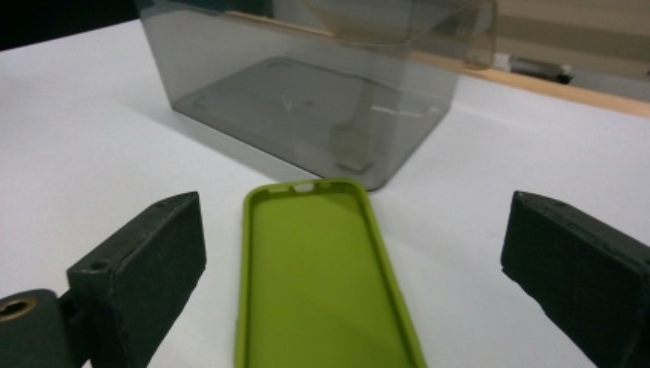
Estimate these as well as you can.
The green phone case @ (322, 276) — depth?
17.3 centimetres
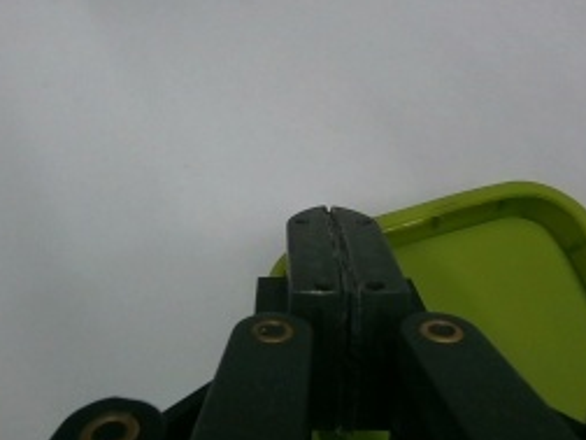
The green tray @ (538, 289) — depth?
11.7 centimetres
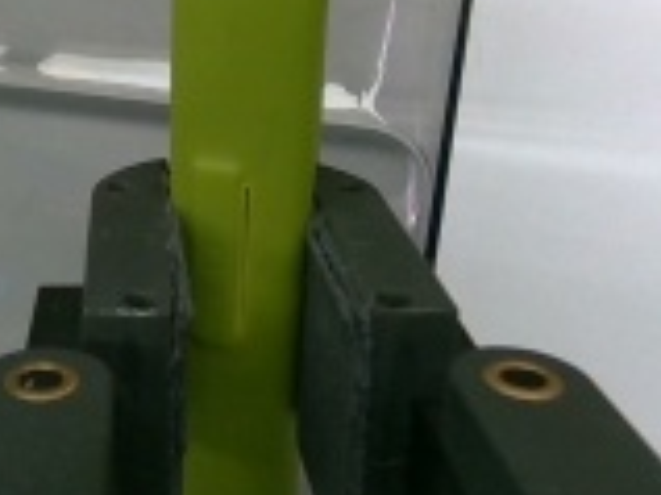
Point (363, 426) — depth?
8.1 centimetres
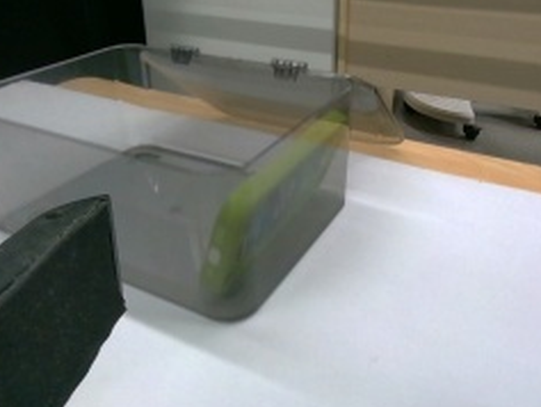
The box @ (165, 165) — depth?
25.0 centimetres
